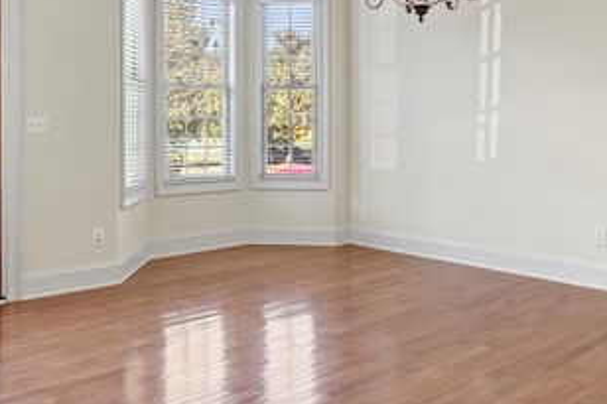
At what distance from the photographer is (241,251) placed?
642cm

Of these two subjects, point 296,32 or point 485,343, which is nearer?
point 485,343

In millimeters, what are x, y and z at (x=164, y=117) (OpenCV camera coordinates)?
(-1356, -829, 6132)

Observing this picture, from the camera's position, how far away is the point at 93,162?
4.81 meters

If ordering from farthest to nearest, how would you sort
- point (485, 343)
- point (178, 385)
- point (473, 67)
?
1. point (473, 67)
2. point (485, 343)
3. point (178, 385)

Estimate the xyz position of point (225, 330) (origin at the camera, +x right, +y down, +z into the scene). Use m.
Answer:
(-0.48, 0.76, 3.95)

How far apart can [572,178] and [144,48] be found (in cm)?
380

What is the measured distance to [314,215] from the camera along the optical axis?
6745mm

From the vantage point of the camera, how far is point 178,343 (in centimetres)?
368

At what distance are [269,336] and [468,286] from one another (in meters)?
1.90

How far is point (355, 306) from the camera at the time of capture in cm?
451

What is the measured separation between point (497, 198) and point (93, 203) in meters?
3.31

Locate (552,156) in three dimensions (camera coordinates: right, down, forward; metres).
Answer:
(1.96, -0.37, 5.21)

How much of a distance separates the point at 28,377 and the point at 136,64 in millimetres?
3201

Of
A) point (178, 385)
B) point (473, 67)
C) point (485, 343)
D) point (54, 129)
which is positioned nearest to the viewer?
point (178, 385)

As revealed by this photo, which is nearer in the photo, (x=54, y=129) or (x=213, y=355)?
(x=213, y=355)

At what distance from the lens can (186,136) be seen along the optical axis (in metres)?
6.33

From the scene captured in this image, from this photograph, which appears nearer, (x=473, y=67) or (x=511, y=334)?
(x=511, y=334)

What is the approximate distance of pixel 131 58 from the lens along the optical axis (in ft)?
17.7

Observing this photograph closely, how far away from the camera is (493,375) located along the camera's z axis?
3.31m

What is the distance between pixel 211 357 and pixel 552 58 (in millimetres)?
3529

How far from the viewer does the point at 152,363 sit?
3372 millimetres

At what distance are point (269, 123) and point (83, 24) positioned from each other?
99.6 inches
